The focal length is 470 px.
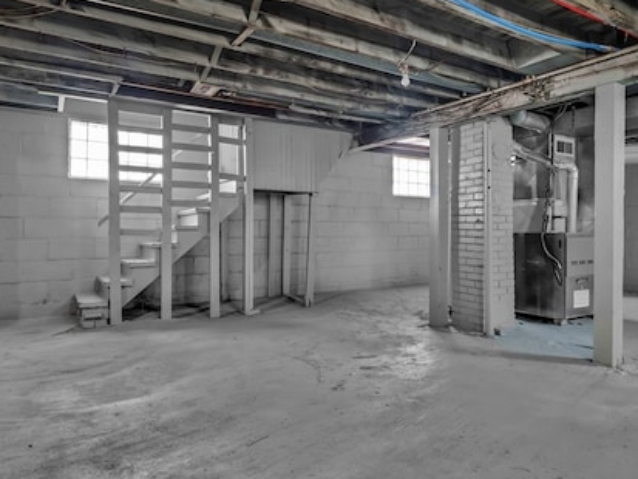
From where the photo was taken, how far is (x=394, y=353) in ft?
12.9

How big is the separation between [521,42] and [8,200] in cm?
537

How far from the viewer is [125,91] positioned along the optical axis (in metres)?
5.10

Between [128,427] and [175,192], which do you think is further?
[175,192]

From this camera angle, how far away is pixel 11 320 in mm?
5387

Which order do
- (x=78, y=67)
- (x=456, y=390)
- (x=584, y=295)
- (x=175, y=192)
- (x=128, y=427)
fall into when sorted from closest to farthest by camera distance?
(x=128, y=427) → (x=456, y=390) → (x=78, y=67) → (x=584, y=295) → (x=175, y=192)

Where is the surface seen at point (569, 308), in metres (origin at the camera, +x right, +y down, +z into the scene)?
(2.76, 0.76, 4.97)

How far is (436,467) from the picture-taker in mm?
1992

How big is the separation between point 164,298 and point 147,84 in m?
2.25

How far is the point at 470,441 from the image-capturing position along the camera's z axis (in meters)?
2.24

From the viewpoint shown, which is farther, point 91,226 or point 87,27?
point 91,226

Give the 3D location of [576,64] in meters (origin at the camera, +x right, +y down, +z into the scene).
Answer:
(1.99, -1.35, 3.58)

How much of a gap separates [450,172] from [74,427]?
4015 mm

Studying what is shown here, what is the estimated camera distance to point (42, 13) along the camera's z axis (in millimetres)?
3139

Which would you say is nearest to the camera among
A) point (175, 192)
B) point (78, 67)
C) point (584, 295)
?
point (78, 67)

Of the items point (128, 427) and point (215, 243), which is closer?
point (128, 427)

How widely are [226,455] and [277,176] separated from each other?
4.26 metres

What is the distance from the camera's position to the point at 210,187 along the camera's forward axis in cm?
564

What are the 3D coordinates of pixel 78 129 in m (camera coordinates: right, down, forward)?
(-2.78, -1.27, 5.85)

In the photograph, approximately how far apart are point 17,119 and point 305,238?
3681mm

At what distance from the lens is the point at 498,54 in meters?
3.64

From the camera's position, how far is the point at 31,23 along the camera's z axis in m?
3.28

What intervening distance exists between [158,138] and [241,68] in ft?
9.14
